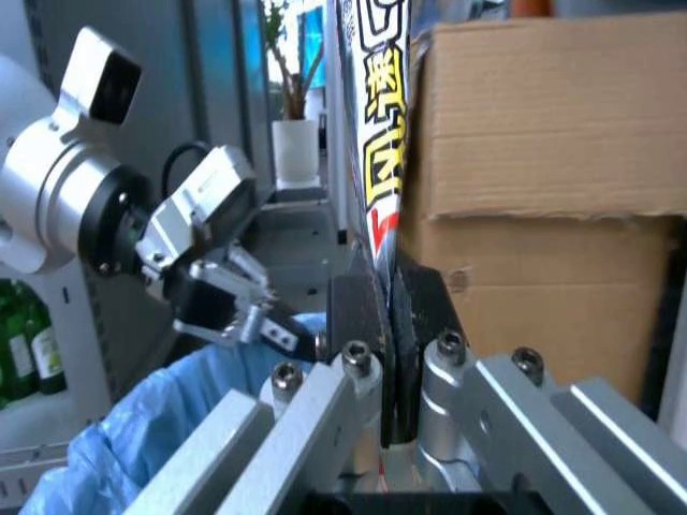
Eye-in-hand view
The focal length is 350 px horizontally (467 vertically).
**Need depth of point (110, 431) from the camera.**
8.6 inches

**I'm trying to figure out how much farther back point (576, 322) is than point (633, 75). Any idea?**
3.1 inches

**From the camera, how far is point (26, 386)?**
25.4 inches

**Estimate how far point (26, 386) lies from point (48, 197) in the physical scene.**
24.0 inches

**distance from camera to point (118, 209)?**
9.5 inches

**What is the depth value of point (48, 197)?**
9.1 inches

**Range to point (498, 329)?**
19.0 inches

